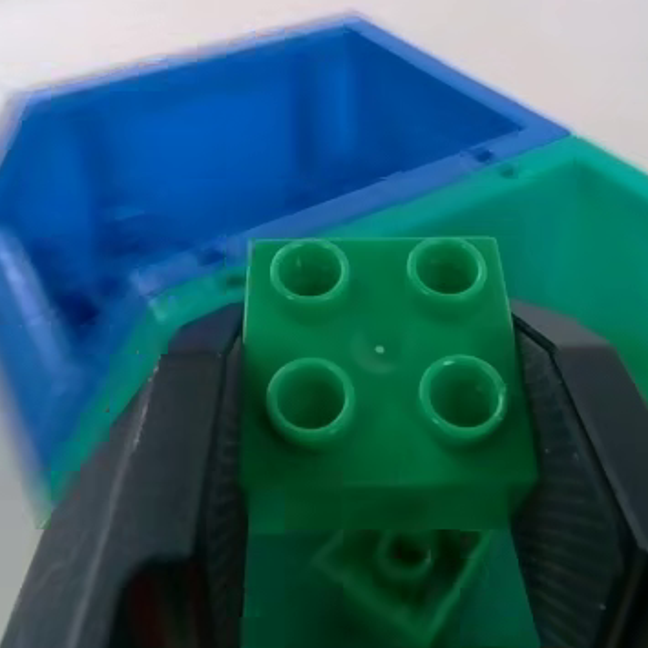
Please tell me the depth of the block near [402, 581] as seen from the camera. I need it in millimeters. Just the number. 163
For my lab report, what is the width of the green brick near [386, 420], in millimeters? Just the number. 30
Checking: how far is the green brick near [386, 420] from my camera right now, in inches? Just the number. 3.0
